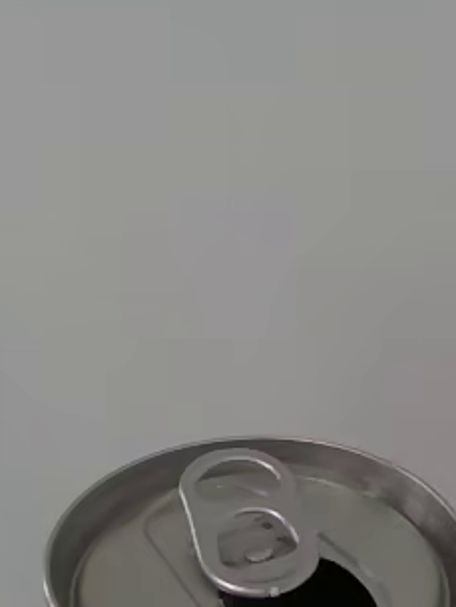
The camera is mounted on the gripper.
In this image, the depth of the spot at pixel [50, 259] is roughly 358 mm.
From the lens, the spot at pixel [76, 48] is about 324 mm away.
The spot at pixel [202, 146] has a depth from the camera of 297 mm.
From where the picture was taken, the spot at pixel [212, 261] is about 305 mm away.
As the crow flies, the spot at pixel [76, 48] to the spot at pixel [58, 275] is 98 mm.
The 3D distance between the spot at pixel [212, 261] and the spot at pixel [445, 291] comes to 95 mm.
